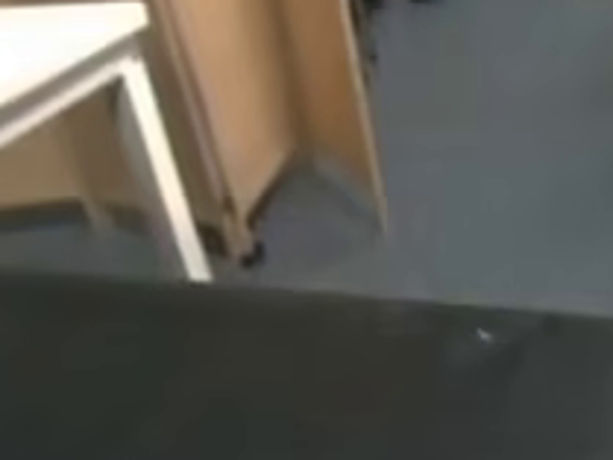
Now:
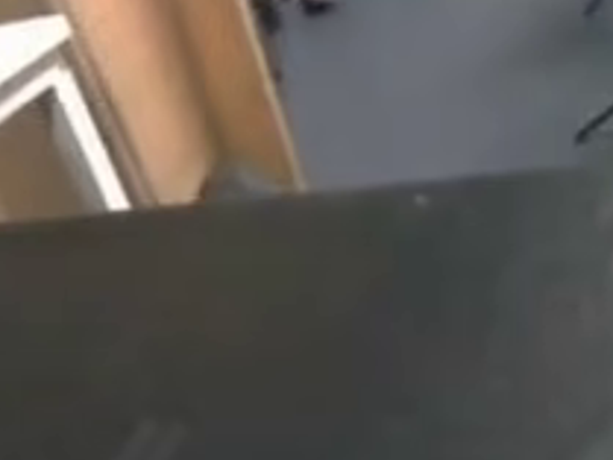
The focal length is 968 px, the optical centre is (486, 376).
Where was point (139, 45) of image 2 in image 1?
[233, 23]
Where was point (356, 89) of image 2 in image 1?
[451, 87]
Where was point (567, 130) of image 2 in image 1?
out of view
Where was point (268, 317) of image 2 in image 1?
out of view
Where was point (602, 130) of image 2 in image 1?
out of view
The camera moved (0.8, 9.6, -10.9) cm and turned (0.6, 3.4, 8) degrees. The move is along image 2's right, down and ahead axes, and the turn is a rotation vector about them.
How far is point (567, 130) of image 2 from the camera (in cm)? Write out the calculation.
Match in image 1: out of view, so can't triangulate
Depth by eye: about 262.7 cm
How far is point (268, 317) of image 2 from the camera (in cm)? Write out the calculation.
Match in image 1: out of view, so can't triangulate
Depth by eye: about 52.6 cm
